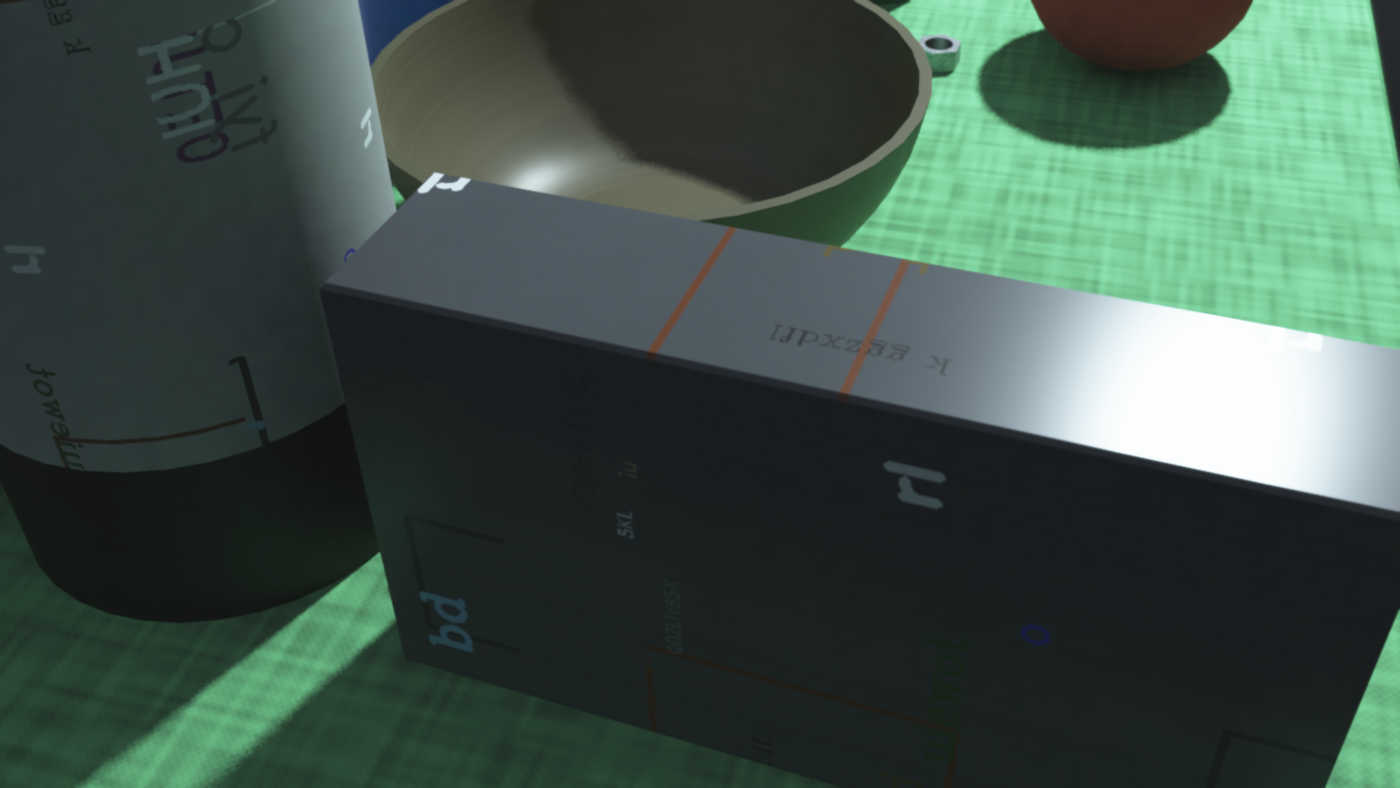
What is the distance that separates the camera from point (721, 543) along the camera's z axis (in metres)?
0.22

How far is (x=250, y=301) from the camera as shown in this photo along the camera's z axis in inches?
9.66

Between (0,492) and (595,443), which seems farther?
(0,492)

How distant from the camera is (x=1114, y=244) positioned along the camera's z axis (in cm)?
37.8

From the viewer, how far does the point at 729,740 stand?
25.2 cm

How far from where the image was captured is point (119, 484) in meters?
0.26

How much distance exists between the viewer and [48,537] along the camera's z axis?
0.911 ft

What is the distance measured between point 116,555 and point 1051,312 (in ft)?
0.58

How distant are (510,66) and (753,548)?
0.22 metres

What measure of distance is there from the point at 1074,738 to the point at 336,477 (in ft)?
0.47

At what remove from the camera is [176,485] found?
0.26 meters

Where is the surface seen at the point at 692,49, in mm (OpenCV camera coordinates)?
(-2, -98, 409)

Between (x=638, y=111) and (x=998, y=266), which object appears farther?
(x=638, y=111)

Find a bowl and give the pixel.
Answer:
[663,106]

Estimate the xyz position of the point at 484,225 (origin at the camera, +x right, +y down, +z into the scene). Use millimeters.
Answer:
(-34, -27, 231)

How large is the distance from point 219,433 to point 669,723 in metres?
0.10

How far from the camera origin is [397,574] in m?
0.26

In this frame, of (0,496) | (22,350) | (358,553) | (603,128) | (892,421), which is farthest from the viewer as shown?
(603,128)
